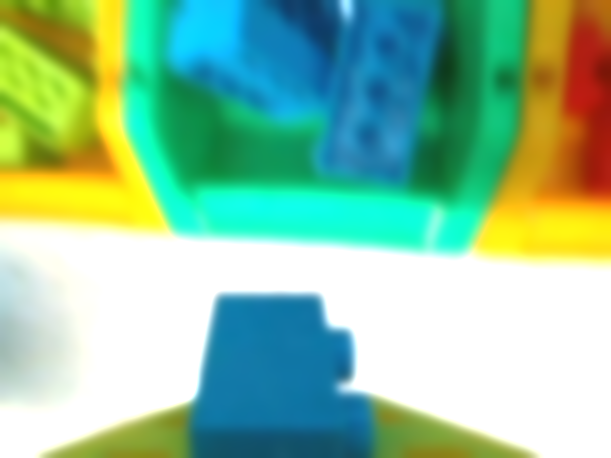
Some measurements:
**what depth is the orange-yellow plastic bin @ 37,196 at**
205 mm

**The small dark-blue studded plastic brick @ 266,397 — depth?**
68 mm

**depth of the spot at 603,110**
185 mm

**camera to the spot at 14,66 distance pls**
209 mm

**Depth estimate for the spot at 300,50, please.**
174 mm

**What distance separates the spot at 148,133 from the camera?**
158 mm

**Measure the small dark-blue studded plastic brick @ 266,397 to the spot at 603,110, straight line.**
177 mm

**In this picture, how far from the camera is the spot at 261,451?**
64 mm

